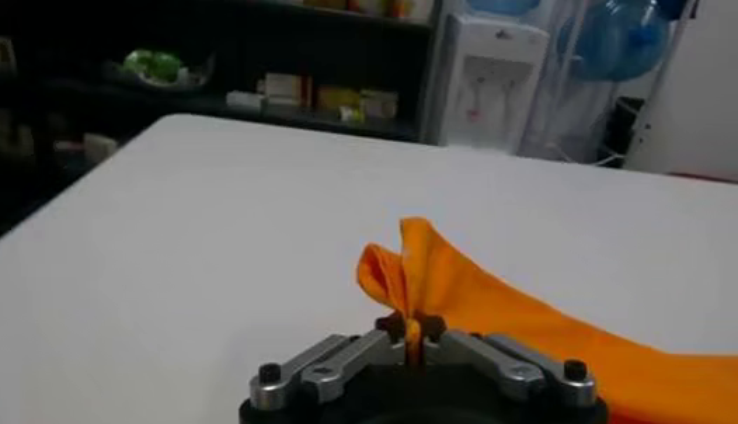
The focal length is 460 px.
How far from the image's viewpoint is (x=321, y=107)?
1.841 meters

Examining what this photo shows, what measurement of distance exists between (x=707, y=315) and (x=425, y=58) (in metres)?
1.553

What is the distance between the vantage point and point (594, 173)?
62.0 cm

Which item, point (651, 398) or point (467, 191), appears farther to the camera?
point (467, 191)

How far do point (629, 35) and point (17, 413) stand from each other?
64.33 inches

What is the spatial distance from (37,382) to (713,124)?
2.439m

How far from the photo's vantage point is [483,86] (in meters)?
1.557

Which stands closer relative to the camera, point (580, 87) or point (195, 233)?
point (195, 233)

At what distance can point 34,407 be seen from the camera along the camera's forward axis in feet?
0.772

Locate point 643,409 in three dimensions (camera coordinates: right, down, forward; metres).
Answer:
(0.161, 0.115, 0.262)

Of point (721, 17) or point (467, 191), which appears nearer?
point (467, 191)

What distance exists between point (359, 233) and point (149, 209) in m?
0.186

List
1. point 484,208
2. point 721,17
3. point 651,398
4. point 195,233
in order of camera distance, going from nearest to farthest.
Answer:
point 651,398
point 195,233
point 484,208
point 721,17

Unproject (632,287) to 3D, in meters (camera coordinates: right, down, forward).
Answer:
(0.229, 0.065, 0.390)

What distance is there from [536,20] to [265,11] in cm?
105.4

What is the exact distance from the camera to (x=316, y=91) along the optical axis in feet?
6.083

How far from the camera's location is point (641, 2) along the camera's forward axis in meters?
1.491

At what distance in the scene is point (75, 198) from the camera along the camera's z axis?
41.2 cm

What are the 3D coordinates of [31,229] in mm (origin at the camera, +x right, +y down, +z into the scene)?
(-263, 14, 366)

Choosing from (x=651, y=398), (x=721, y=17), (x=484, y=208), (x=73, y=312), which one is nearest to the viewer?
(x=651, y=398)

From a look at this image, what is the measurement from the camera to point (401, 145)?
0.622 meters

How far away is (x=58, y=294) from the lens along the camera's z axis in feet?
1.010

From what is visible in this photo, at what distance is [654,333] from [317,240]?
0.276 meters
